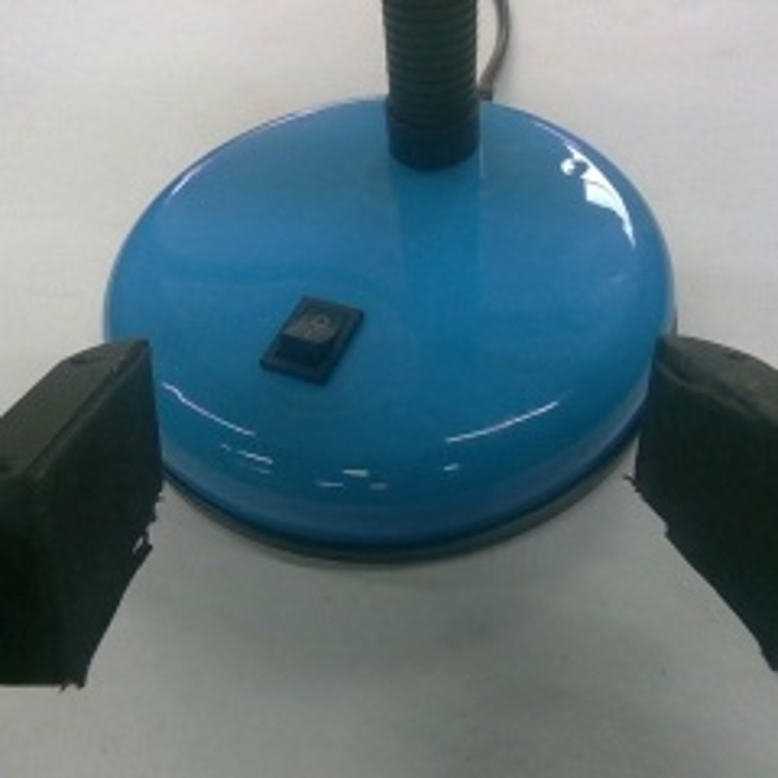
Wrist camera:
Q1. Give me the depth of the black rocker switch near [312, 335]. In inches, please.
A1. about 6.0 inches

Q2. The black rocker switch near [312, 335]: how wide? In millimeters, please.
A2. about 14 millimeters

